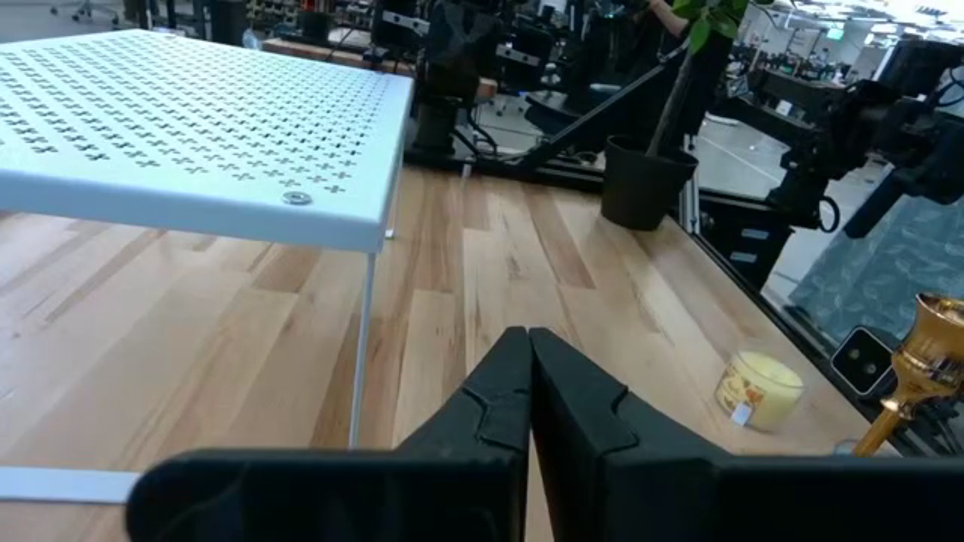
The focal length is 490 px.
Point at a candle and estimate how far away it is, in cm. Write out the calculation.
Location: (761, 389)
Opposite edges: (742, 423), (774, 360)
Size in the image = √((774 - 742)² + (423 - 360)²) = 71 px
Real size ≈ 5.1 cm
Distance = focal length × real size / size in the image = 490 × 5.1 / 71 = 35.2 cm
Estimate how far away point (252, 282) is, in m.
0.390
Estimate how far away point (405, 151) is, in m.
0.703
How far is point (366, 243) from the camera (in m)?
0.169
